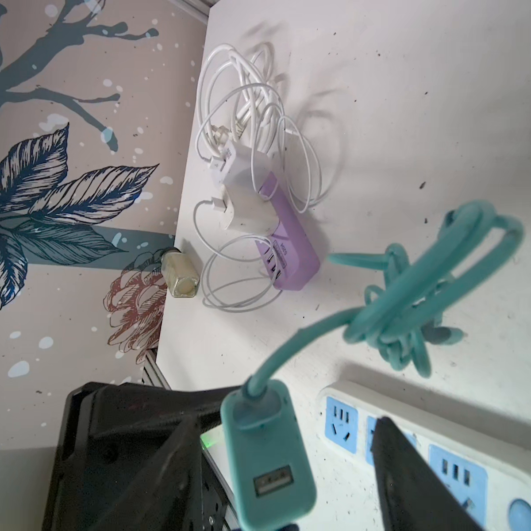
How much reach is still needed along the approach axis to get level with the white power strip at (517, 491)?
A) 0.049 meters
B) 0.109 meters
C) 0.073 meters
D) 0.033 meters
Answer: D
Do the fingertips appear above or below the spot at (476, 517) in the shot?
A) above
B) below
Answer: A
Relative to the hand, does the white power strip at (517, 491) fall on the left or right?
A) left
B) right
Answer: B
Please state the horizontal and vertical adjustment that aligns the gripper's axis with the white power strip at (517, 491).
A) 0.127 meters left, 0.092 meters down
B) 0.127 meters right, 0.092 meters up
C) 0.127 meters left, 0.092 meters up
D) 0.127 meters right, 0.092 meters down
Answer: D
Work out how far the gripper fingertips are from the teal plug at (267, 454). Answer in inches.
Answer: 0.4 inches
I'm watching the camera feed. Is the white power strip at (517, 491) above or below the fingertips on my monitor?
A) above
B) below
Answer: B
